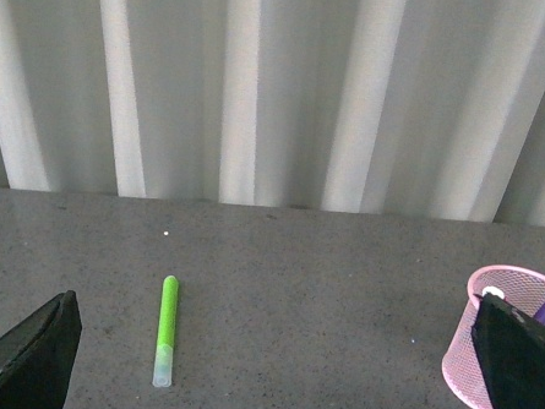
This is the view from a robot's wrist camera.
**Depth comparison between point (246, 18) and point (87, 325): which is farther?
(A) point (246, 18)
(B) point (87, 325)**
A

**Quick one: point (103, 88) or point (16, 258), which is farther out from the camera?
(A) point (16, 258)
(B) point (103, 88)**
B

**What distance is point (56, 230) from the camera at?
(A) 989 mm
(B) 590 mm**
B

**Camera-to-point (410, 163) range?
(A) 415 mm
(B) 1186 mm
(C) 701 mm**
C

